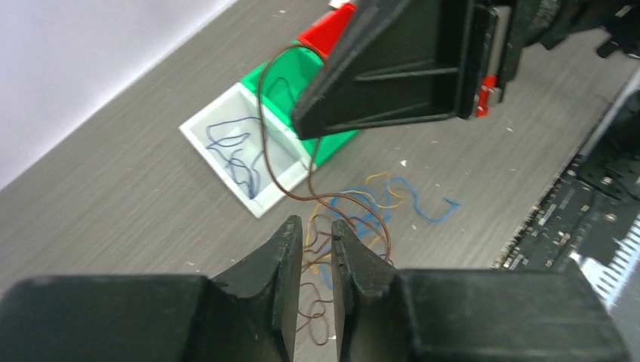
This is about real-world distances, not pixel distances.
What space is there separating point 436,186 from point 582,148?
0.784 ft

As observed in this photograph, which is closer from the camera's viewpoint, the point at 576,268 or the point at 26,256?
the point at 576,268

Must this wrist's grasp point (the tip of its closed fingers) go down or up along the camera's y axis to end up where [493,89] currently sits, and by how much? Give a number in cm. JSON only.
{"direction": "up", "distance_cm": 6.2}

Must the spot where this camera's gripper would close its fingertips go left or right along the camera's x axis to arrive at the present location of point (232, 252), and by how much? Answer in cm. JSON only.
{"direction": "left", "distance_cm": 13.1}

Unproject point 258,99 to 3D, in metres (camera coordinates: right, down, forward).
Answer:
(-0.094, -0.127, 0.499)

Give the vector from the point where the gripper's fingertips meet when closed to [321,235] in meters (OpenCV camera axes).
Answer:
(0.006, 0.062, 0.349)

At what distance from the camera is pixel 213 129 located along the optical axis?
0.523 metres

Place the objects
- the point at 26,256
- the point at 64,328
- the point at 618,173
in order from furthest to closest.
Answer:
1. the point at 26,256
2. the point at 618,173
3. the point at 64,328

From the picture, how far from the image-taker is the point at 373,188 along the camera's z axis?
518 millimetres

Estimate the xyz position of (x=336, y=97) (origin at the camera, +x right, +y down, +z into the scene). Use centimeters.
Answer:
(0.8, -3.9, 14.8)

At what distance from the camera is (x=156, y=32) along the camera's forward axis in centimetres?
64.0

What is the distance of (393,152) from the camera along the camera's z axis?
1.767 feet

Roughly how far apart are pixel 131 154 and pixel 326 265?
0.404 metres

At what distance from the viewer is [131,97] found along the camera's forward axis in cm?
63.3

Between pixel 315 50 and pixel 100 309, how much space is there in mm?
542

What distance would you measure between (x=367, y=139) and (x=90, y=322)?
0.536 meters

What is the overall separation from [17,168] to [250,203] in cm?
47.3

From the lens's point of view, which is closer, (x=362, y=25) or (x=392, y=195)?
(x=362, y=25)

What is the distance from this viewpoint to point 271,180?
535mm

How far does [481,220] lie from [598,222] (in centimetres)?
16.1

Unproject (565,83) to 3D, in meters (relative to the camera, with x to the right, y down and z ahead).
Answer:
(0.424, -0.172, 0.556)

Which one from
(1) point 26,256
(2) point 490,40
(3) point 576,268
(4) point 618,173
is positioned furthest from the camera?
(1) point 26,256

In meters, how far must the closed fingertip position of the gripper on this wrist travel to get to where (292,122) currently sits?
0.047

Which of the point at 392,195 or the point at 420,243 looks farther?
the point at 392,195

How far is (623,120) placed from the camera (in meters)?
0.509

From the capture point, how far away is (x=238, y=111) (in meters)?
0.534

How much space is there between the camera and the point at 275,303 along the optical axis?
87 millimetres
